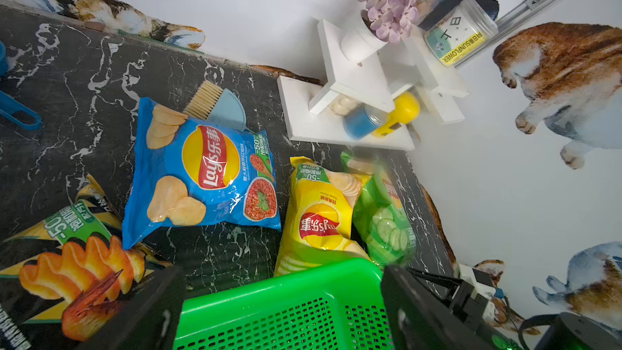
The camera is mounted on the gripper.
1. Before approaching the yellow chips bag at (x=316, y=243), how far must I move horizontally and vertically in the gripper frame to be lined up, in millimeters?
You'd move 46 mm to the right and 182 mm down.
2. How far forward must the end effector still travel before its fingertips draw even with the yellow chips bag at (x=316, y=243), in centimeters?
Close to 18.0 cm.
